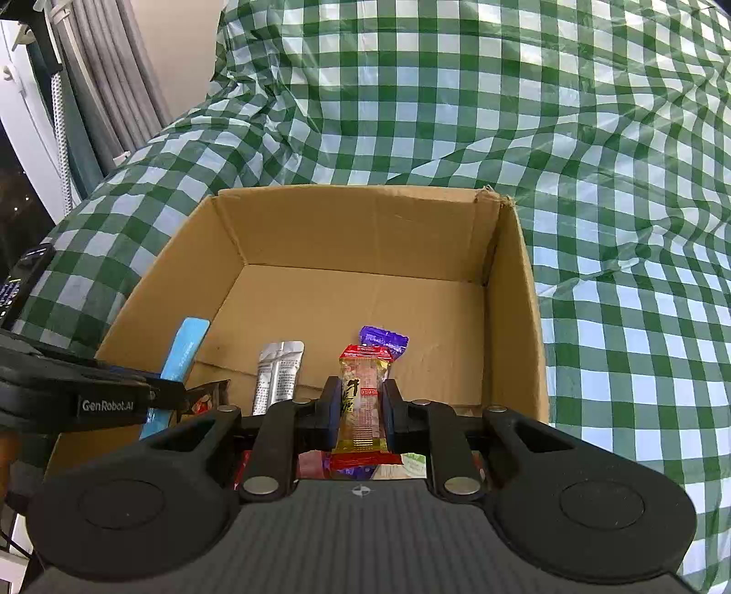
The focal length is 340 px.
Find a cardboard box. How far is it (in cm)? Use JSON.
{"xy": [310, 265], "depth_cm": 35.2}
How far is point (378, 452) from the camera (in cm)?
11.7
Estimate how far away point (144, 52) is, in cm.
57.6
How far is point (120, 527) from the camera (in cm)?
3.6
